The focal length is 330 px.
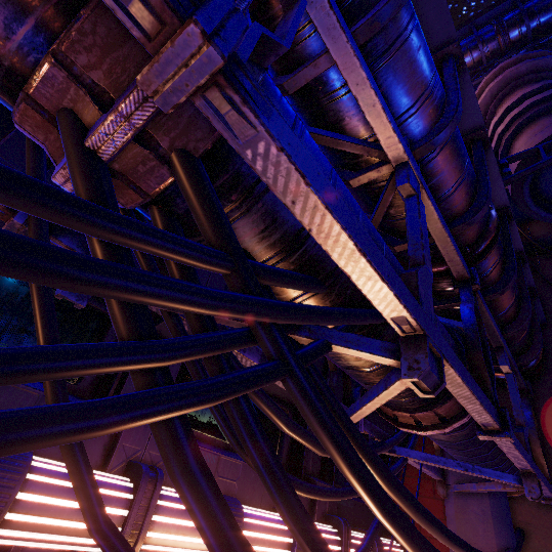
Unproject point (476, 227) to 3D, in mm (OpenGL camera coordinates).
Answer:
(3206, 780, -5286)

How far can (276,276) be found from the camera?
2.16m

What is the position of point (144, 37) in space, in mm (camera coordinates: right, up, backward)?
(-478, 870, -1152)

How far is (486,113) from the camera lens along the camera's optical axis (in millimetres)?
12004

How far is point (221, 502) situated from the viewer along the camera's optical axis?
1720 mm

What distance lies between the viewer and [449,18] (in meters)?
4.31

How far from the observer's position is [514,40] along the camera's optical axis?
87.3 ft

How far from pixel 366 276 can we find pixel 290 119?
3.82 ft

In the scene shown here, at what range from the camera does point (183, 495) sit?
1631 mm

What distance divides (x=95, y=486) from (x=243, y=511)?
3871mm

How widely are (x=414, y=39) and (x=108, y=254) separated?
13.0 feet

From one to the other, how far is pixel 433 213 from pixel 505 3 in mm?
35831

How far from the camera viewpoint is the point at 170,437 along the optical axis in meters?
1.59

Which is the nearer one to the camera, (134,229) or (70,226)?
(70,226)

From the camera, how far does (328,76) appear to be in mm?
3528

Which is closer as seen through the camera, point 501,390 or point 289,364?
point 289,364

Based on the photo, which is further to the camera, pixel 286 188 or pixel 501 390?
pixel 501 390

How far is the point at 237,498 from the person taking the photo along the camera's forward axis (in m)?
5.90

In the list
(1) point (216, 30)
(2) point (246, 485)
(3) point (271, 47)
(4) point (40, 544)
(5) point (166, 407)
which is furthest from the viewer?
(2) point (246, 485)

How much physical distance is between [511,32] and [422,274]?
3543 cm

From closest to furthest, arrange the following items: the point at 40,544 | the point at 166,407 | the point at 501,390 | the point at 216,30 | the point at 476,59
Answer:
the point at 216,30
the point at 166,407
the point at 40,544
the point at 501,390
the point at 476,59

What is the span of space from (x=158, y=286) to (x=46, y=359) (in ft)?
1.54

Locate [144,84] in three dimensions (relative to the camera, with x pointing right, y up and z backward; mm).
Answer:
(-501, 732, -1213)
